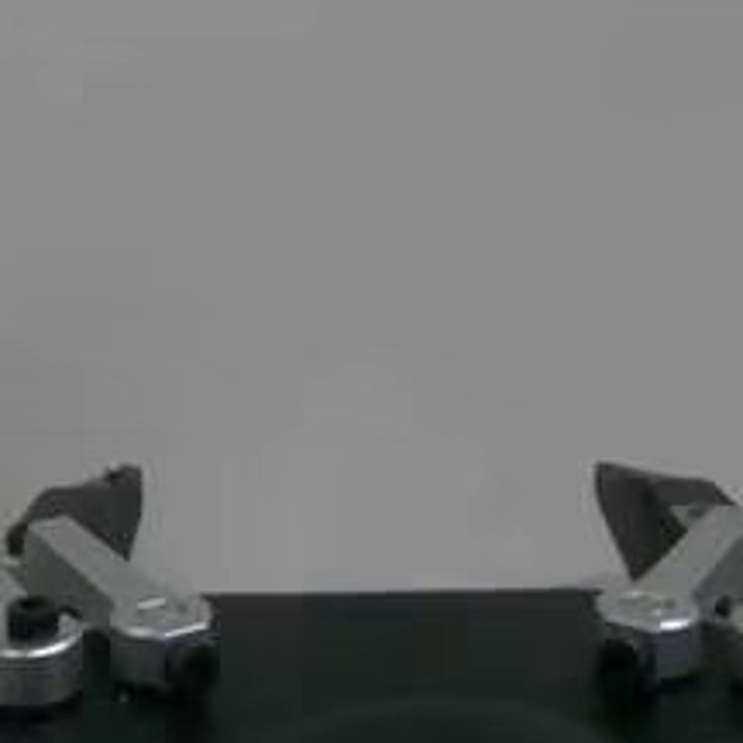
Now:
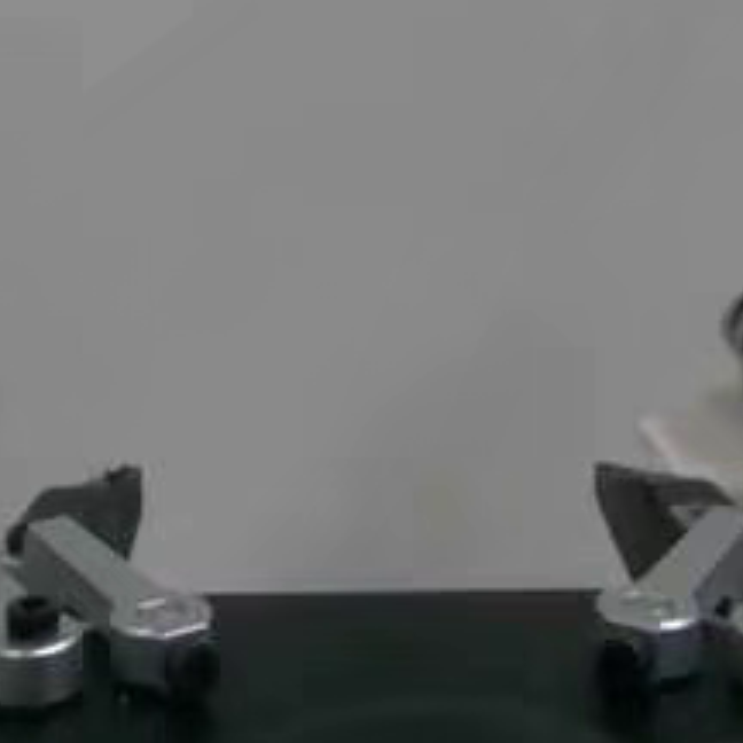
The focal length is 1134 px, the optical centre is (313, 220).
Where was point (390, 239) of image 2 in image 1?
[523, 176]
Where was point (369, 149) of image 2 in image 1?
[498, 82]
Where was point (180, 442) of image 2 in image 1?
[309, 399]
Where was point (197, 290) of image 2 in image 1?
[321, 240]
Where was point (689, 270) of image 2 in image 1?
out of view
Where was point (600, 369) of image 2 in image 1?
out of view
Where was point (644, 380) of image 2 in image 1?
out of view
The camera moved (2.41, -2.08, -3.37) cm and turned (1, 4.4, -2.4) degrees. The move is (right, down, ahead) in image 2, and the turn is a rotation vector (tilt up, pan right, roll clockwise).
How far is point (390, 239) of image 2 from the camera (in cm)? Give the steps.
Same point in image 1: (523, 176)
Lens distortion: small
Corrected for the turn = (523, 176) rotated by (-1, -4.4, 2.4) degrees = (435, 203)
Disparity in x = 435 - 390 = 45 px
Pixels from centre = 435 - 313 = 122 px
Depth = (focal length · move right - pixels from centre · move ahead) / disparity = (1134 · 2.41 - 122 · (-3.37)) / 45 = (2732.94 - (-411.14)) / 45 = 3144.08 / 45 = 69.9 cm
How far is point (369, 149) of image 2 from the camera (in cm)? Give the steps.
Same point in image 1: (498, 82)
Lens distortion: small
Corrected for the turn = (498, 82) rotated by (-1, -4.4, 2.4) degrees = (414, 109)
Disparity in x = 414 - 369 = 45 px
Pixels from centre = 414 - 313 = 101 px
Depth = (focal length · move right - pixels from centre · move ahead) / disparity = (1134 · 2.41 - 101 · (-3.37)) / 45 = (2732.94 - (-340.37)) / 45 = 3073.31 / 45 = 68.3 cm
